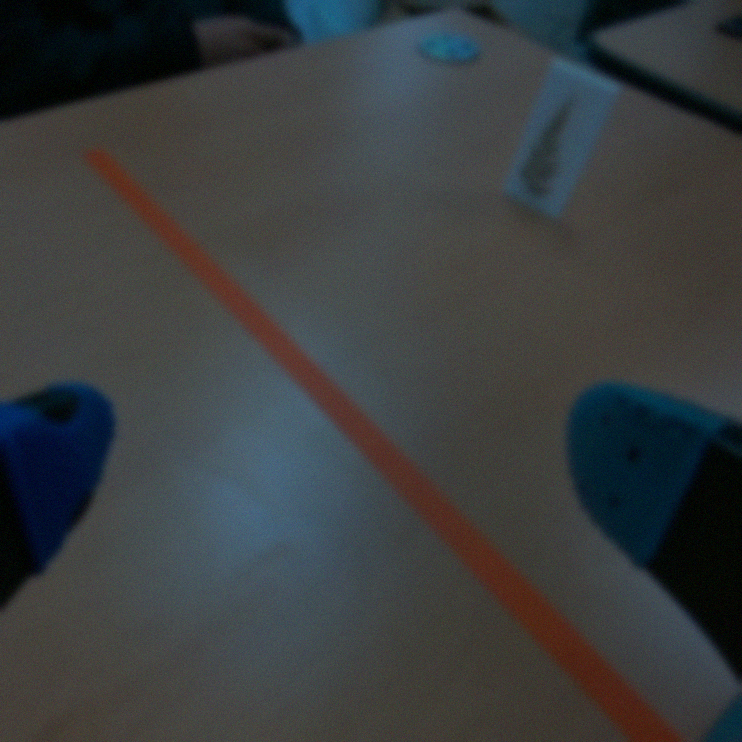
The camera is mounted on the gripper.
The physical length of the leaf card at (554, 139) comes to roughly 12 cm.
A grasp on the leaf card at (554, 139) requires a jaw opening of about 6 cm.
